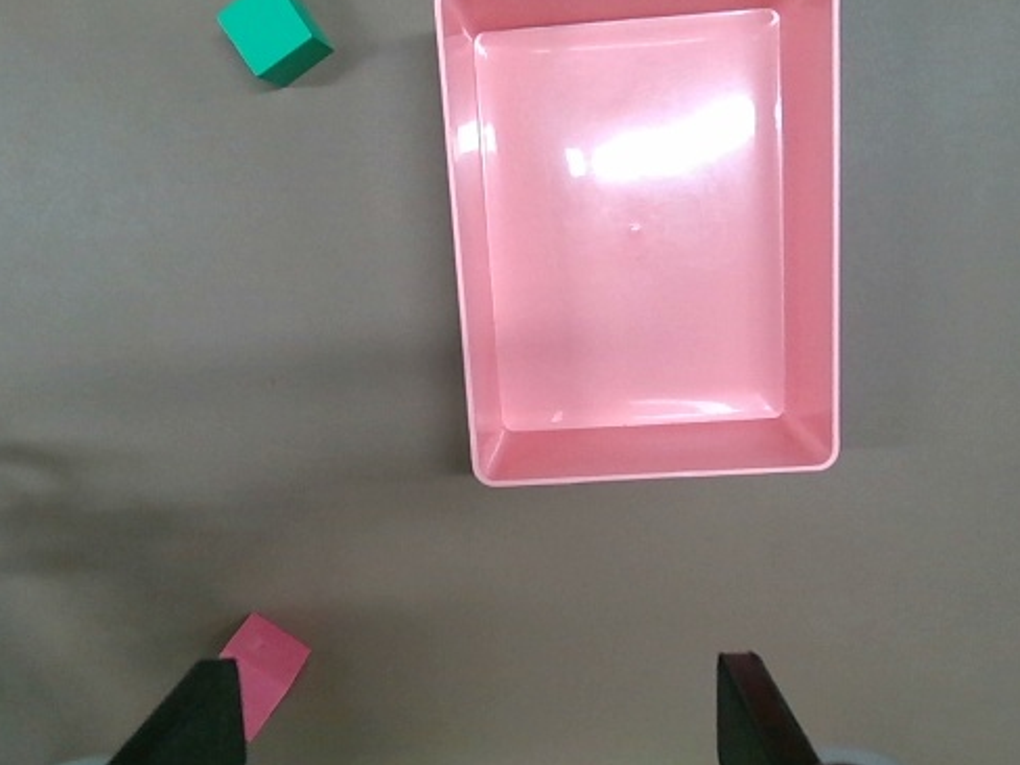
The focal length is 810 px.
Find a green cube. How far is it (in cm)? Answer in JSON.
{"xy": [281, 42], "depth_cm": 53.8}
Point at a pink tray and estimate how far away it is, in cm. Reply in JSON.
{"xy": [642, 111], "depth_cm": 58.2}
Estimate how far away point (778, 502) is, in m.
0.64
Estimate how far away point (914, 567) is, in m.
0.64
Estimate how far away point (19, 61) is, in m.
0.60
